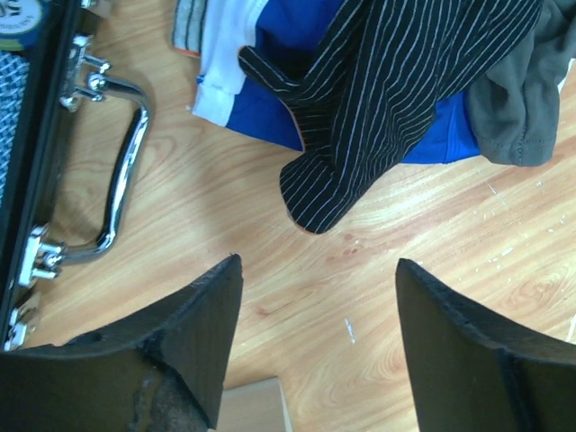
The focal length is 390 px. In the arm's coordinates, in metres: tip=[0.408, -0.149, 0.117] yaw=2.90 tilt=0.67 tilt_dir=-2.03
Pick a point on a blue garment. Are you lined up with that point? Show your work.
Blue garment: at (294, 20)
Spot straight below the gripper: (304, 237)
Error right in the picture ≈ -0.005 m
Error up in the picture ≈ 0.095 m
Picture right, in the arm's axes = (cos(yaw), sin(yaw)) = (cos(2.90), sin(2.90)) = (-0.971, 0.239)
Picture up, in the arm's axes = (-sin(yaw), cos(yaw)) = (-0.239, -0.971)
Move = error right × picture right + error up × picture up = -0.005 × (-0.971, 0.239) + 0.095 × (-0.239, -0.971) = (-0.018, -0.093) m
Target = tip + move = (0.408, -0.149) + (-0.018, -0.093) = (0.390, -0.242) m
Length of the move = √((-0.018)² + (-0.093)²) = 0.095 m
Lined up (within 0.02 m)? 0.095 ≥ 0.02, so no
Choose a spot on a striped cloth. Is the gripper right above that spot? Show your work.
Striped cloth: at (406, 49)
Spot straight below the gripper: (304, 237)
Error right in the picture ≈ 0.039 m
Error up in the picture ≈ 0.083 m
Picture right, in the arm's axes = (cos(yaw), sin(yaw)) = (cos(2.90), sin(2.90)) = (-0.971, 0.239)
Picture up, in the arm's axes = (-sin(yaw), cos(yaw)) = (-0.239, -0.971)
Move = error right × picture right + error up × picture up = 0.039 × (-0.971, 0.239) + 0.083 × (-0.239, -0.971) = (-0.058, -0.071) m
Target = tip + move = (0.408, -0.149) + (-0.058, -0.071) = (0.350, -0.220) m
Length of the move = √((-0.058)² + (-0.071)²) = 0.092 m
Lined up (within 0.02 m)? 0.092 ≥ 0.02, so no
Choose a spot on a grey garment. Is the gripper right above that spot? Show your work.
Grey garment: at (512, 96)
Spot straight below the gripper: (304, 237)
Error right in the picture ≈ 0.113 m
Error up in the picture ≈ 0.069 m
Picture right, in the arm's axes = (cos(yaw), sin(yaw)) = (cos(2.90), sin(2.90)) = (-0.971, 0.239)
Picture up, in the arm's axes = (-sin(yaw), cos(yaw)) = (-0.239, -0.971)
Move = error right × picture right + error up × picture up = 0.113 × (-0.971, 0.239) + 0.069 × (-0.239, -0.971) = (-0.126, -0.040) m
Target = tip + move = (0.408, -0.149) + (-0.126, -0.040) = (0.282, -0.189) m
Length of the move = √((-0.126)² + (-0.040)²) = 0.132 m
Lined up (within 0.02 m)? 0.132 ≥ 0.02, so no
